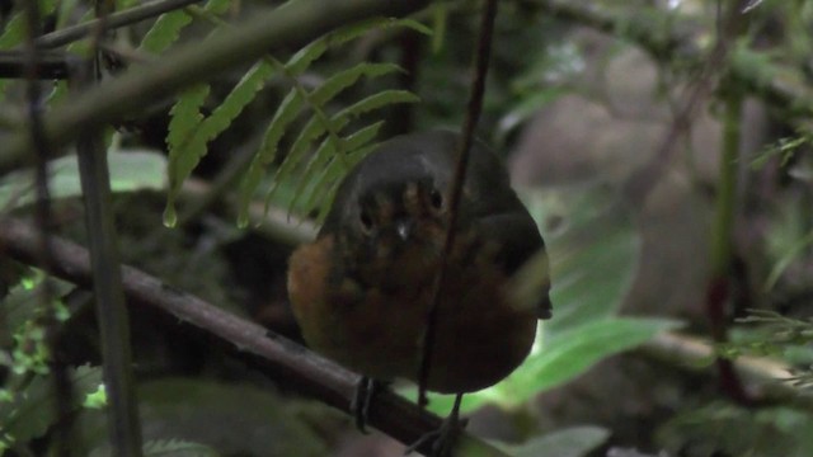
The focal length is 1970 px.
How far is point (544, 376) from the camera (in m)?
0.533
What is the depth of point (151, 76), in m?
0.261
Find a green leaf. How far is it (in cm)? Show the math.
Location: (560, 361)
Edge pixels: (436, 411), (680, 323)
Span in the image = sqrt((680 - 436)**2 + (411 - 323)**2) = 259 px
True span ~ 7.0 cm
Distance = focal length * true span / span in the image = 1970 * 7.0 / 259 = 53.2 cm
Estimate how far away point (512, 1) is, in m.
0.628
